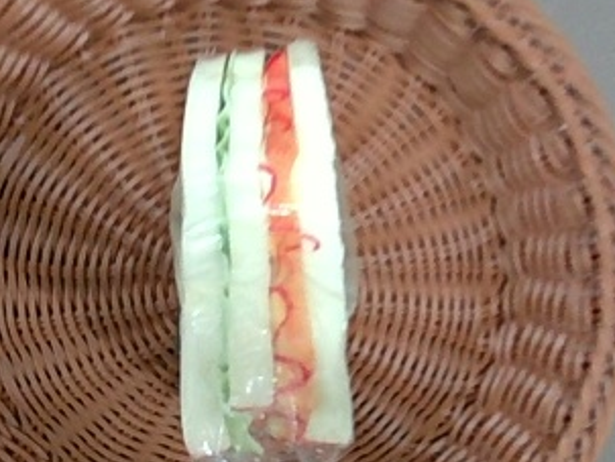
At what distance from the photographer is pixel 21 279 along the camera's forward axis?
0.315 meters

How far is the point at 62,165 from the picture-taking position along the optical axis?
0.309 metres

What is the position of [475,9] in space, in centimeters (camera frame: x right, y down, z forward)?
(5.6, -7.4, 26.9)

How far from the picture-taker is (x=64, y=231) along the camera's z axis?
31.2 centimetres

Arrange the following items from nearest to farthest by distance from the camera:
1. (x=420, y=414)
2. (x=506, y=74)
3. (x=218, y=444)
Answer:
(x=218, y=444), (x=506, y=74), (x=420, y=414)

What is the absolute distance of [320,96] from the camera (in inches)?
10.35

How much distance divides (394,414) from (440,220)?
0.083 m

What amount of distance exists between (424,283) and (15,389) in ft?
0.574

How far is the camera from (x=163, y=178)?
308 millimetres

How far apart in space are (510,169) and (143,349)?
0.161 meters

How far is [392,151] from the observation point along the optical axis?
1.030 ft

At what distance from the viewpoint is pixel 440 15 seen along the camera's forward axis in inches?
11.09

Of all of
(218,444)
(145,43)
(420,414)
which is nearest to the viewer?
(218,444)

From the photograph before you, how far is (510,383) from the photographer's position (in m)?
0.318

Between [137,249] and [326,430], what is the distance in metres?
0.132

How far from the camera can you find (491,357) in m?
0.329

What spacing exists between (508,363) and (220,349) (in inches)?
5.89

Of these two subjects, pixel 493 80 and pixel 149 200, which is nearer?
pixel 493 80

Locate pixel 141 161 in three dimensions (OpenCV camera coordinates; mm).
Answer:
(-65, -27, 308)

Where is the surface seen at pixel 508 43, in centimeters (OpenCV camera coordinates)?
(6.8, -6.3, 27.1)

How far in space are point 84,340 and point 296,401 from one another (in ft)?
0.452

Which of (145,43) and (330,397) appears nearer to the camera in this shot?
(330,397)

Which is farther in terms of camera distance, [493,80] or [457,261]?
[457,261]
